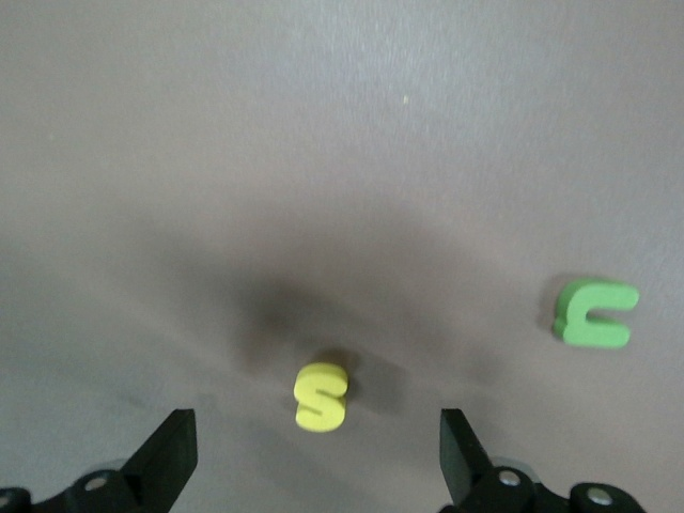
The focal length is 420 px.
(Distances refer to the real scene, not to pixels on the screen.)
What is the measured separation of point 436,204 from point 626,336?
0.270ft

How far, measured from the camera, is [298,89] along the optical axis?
13.5 cm

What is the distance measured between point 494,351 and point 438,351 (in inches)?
0.83

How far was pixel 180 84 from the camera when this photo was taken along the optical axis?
13.6cm

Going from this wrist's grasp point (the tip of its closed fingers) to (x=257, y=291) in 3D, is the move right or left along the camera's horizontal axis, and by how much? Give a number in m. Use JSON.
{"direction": "left", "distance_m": 0.022}

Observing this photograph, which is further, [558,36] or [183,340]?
[183,340]

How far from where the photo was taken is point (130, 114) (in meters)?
0.138

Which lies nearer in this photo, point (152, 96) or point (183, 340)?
point (152, 96)

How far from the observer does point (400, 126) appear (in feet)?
0.451

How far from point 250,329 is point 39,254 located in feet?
0.270

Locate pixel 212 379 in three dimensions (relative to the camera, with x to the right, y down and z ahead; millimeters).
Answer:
(-52, 46, 162)

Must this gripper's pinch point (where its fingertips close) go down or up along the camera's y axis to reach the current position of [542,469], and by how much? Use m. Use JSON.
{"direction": "down", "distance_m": 0.023}

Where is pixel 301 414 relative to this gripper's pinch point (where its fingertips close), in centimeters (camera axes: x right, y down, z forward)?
(-0.6, -0.5, -0.8)

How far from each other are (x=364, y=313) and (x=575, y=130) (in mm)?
95

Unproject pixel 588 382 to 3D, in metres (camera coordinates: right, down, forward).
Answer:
(0.094, 0.047, 0.158)

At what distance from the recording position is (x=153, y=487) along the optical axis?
0.385 ft

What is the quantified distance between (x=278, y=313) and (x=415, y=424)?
0.070 metres

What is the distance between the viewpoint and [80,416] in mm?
167

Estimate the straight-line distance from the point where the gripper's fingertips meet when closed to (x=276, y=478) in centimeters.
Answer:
3.5

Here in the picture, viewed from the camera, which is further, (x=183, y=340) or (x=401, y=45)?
(x=183, y=340)

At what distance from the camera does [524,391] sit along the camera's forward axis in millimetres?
160

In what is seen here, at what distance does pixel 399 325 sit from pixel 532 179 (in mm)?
69

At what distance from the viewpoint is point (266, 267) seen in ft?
0.493

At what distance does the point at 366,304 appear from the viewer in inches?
6.01

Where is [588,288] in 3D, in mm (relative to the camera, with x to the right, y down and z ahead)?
(84, 9, 142)
